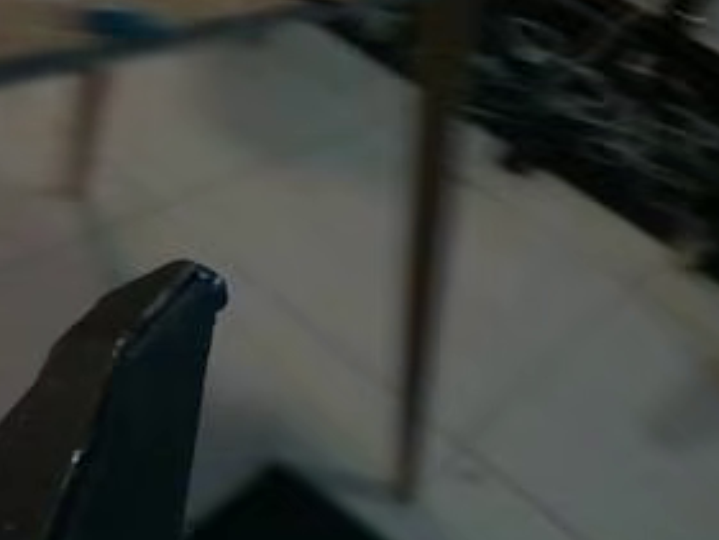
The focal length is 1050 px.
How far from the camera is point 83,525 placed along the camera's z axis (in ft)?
0.245

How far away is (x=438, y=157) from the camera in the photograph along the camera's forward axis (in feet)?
2.936

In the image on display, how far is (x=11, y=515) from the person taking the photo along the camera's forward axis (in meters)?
0.073

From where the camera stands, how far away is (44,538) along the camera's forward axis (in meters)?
0.071

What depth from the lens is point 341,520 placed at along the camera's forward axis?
3.587 feet

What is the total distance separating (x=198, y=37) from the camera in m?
0.453

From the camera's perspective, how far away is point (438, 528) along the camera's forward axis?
1130 millimetres

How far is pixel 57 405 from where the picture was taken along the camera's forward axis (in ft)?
0.273

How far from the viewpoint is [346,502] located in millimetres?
1114
